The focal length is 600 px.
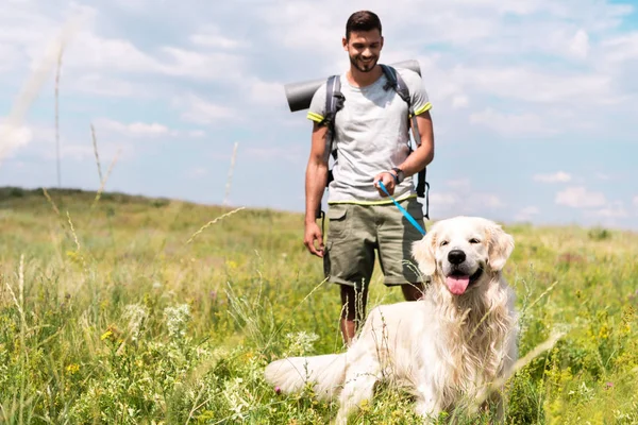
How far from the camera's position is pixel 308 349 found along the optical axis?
12.7ft

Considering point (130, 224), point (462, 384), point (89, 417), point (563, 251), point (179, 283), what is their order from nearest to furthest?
point (89, 417) → point (462, 384) → point (179, 283) → point (563, 251) → point (130, 224)

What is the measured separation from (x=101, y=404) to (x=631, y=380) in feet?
9.59

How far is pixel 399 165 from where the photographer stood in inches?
181

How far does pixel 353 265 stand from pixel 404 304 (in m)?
0.81

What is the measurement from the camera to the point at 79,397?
3.12 metres

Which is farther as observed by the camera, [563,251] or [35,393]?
[563,251]

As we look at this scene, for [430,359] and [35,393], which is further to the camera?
[430,359]

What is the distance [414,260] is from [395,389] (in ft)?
3.86

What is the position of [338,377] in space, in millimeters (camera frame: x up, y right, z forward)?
(-1007, 120, 3686)

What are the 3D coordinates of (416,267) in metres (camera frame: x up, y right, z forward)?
(-0.39, 0.70, 4.35)

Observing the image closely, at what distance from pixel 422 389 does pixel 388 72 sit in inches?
94.8

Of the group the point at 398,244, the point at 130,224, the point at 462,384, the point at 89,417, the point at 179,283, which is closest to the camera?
the point at 89,417

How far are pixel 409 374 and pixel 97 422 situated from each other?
181 centimetres

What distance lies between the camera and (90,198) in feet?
64.1

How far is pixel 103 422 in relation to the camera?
294 cm

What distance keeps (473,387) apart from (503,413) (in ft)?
0.76

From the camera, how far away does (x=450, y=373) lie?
3.48m

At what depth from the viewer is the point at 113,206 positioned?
72.3 ft

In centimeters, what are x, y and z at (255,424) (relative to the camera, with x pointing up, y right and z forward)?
(-99, -30, 283)

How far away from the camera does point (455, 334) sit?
3471mm

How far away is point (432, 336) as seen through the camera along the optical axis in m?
3.54

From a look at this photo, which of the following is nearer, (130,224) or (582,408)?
(582,408)
